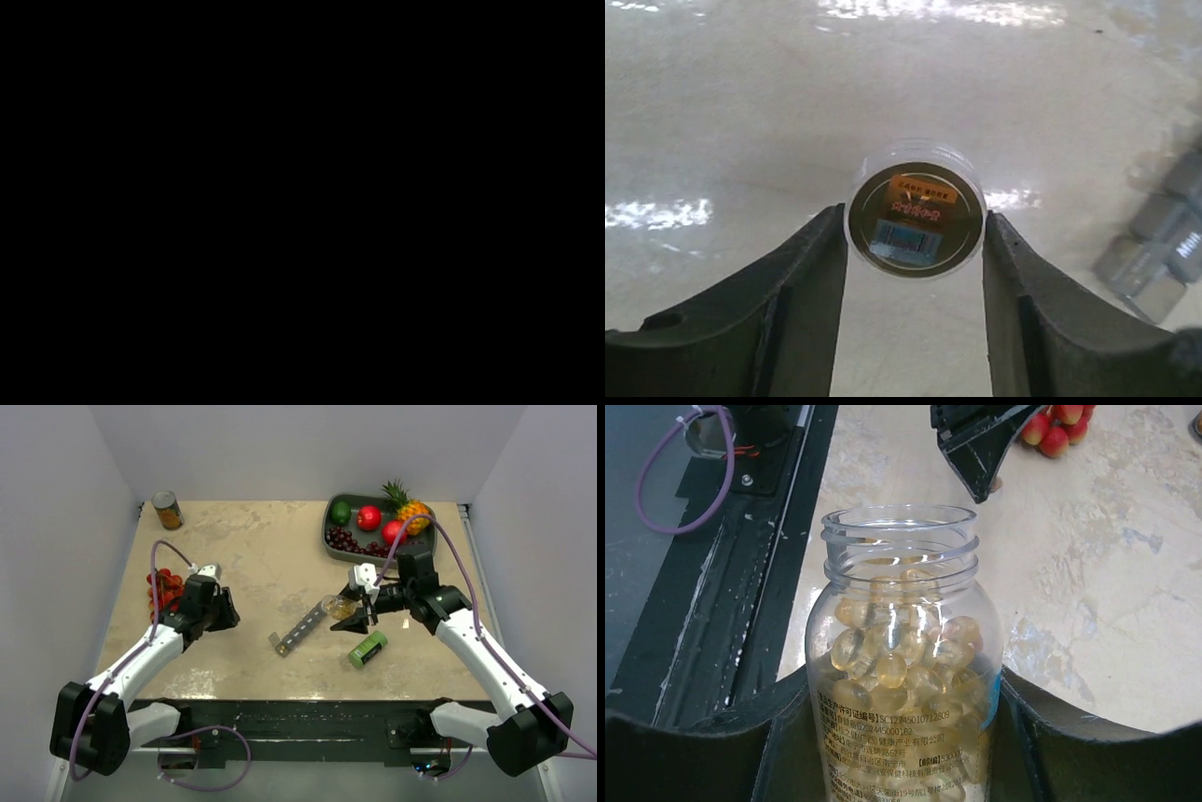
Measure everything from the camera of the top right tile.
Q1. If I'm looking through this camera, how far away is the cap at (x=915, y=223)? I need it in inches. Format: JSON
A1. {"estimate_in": 5.5}

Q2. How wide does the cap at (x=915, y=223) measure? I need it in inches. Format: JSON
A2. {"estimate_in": 1.4}

